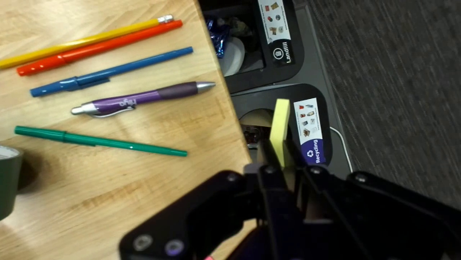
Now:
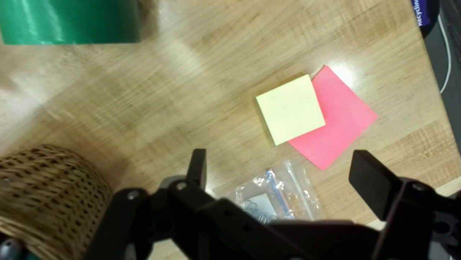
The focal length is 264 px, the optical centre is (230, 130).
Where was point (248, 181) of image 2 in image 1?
out of view
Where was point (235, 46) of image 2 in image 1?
[115, 210]
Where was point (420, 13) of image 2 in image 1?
[318, 154]
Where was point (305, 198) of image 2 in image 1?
out of view
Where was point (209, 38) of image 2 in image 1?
[93, 201]
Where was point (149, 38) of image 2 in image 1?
[34, 195]
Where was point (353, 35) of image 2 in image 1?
hidden
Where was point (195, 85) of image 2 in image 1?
[70, 239]
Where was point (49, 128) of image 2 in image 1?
out of view
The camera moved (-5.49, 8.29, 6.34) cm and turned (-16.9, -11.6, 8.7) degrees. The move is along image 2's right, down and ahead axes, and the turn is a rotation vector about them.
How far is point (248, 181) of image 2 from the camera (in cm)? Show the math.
In image 1: out of view, so can't triangulate
Depth by eye ~ 28.0 cm
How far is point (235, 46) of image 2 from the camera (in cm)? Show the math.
In image 1: (115, 210)
Lens distortion: small
With the camera's turn undone = (115, 210) rotated by (16.9, 11.6, -8.7) degrees = (184, 138)
Shift in y = 138 - 46 = 92 px
Pixels from centre = 138 - 130 = 8 px
Depth = (focal length * move down - pixels from centre * move ahead) / shift = (264 * 8.29 - 8 * 6.34) / 92 = (2188.56 - 50.72) / 92 = 2137.84 / 92 = 23.2 cm
